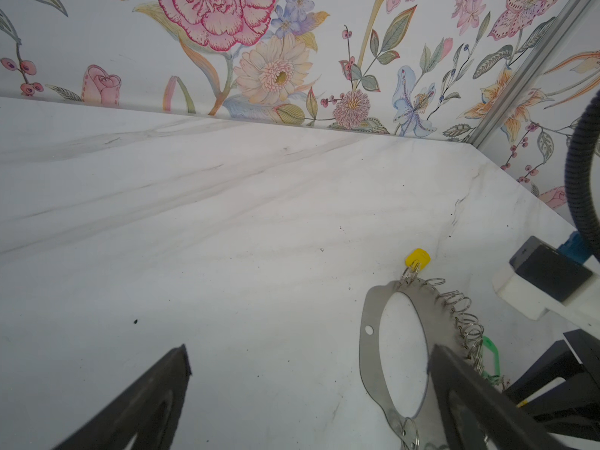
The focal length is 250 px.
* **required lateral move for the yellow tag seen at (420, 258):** Right
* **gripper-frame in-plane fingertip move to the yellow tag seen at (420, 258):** Right: 14.8 cm, then down: 10.4 cm
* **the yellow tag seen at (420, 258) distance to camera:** 33.1 cm
